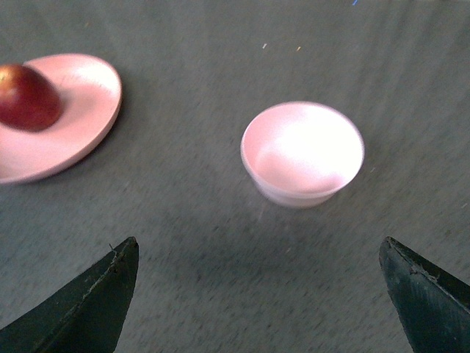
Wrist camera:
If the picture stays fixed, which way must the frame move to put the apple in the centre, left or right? Left
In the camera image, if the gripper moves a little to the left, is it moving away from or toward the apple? Toward
